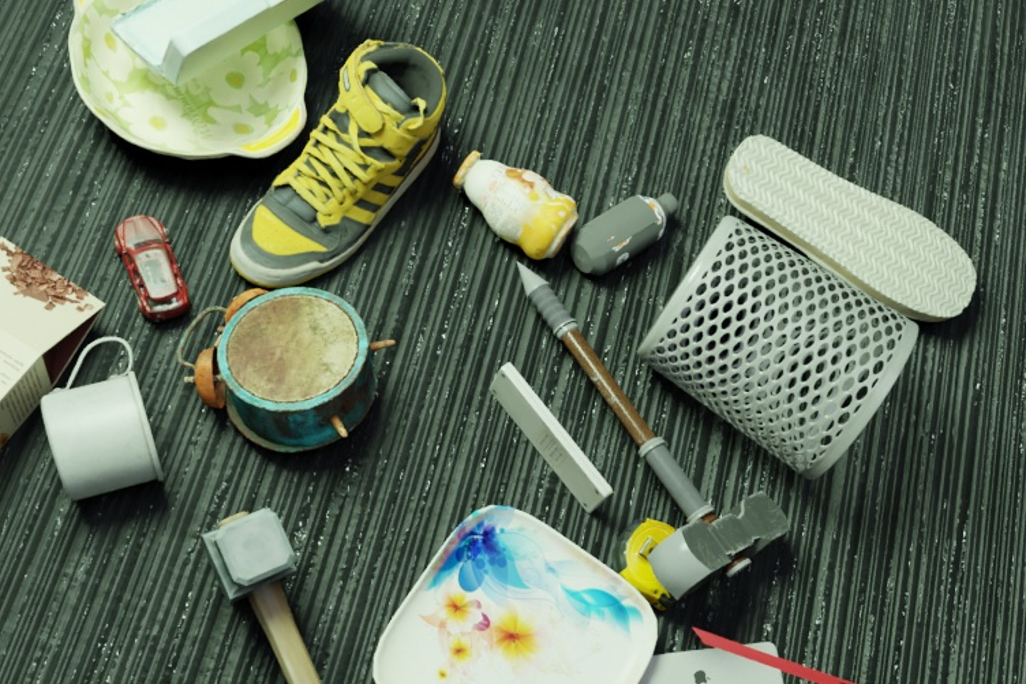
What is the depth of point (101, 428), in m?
0.888
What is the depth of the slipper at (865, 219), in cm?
117.2
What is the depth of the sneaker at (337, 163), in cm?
102.8
